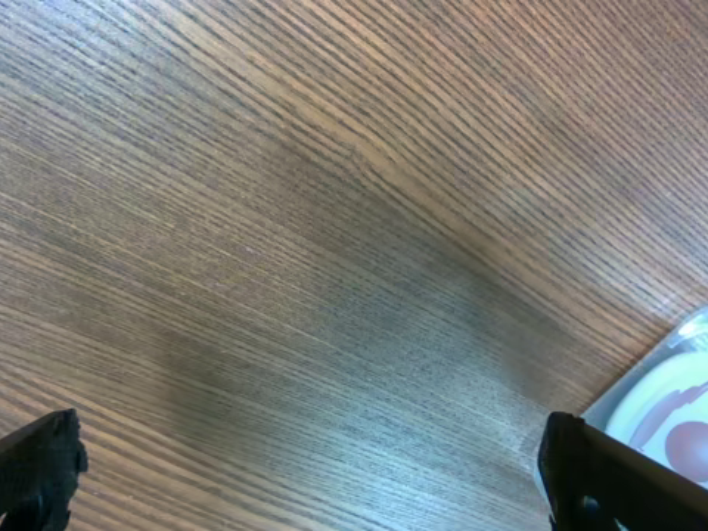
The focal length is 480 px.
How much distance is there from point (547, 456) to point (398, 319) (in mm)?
88

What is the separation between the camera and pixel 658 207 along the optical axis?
18.4 cm

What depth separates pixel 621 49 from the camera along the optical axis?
0.521ft

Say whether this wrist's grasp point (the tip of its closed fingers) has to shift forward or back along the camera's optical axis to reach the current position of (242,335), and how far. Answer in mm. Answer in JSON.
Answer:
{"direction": "forward", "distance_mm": 75}

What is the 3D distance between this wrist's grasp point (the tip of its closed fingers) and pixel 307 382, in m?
0.09

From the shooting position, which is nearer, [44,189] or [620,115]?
[44,189]

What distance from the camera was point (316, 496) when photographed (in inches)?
8.11

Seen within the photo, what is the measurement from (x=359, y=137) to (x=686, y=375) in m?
0.16

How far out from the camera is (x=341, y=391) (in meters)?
0.19

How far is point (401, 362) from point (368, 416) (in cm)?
2.8

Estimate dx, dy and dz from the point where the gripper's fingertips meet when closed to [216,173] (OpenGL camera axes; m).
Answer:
(-0.034, 0.063, -0.052)

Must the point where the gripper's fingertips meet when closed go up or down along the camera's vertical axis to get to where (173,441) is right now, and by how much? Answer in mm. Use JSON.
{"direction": "down", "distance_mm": 35}

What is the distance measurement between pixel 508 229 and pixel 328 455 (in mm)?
115

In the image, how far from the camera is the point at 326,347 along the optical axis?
179 millimetres

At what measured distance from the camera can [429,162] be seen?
160 mm

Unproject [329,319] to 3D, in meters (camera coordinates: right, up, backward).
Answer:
(-0.009, -0.020, -0.174)

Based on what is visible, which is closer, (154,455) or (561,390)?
(154,455)

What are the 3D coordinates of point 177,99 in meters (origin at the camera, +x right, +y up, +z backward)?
(-0.052, 0.049, -0.137)

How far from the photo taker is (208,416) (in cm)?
18.0

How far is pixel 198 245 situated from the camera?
154mm

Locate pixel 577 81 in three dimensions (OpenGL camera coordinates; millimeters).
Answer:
(72, 59, -160)

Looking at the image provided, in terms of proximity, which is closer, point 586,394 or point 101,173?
point 101,173

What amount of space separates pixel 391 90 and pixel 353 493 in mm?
166

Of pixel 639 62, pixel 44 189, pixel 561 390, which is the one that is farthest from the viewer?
pixel 561 390

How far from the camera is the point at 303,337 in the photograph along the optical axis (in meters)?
0.17

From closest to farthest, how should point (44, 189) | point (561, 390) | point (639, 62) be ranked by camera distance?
point (44, 189) < point (639, 62) < point (561, 390)

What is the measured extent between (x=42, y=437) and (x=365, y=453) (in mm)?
145
